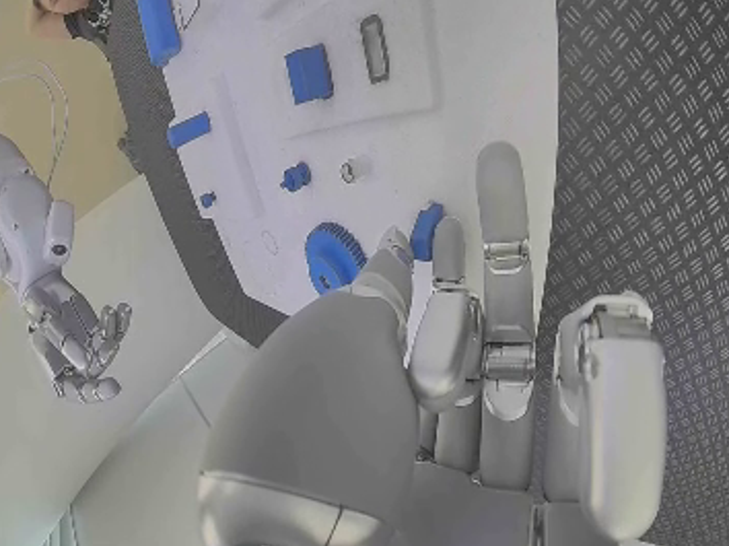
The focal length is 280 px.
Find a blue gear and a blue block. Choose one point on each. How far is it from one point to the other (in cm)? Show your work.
Blue gear: at (334, 256), depth ≈ 18.8 cm
Blue block: at (309, 79), depth ≈ 11.7 cm
Offset in the image plane ≈ 6.2 cm
Depth offset = 18.8 − 11.7 = 7.1 cm
Distance = √(offset in the image plane² + depth offset²) = √(6.2² + 7.1²) = 9.4 cm
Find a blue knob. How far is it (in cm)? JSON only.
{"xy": [299, 174], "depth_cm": 17.6}
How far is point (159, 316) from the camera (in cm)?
123.4
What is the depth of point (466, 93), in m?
0.102
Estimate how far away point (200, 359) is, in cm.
157.9
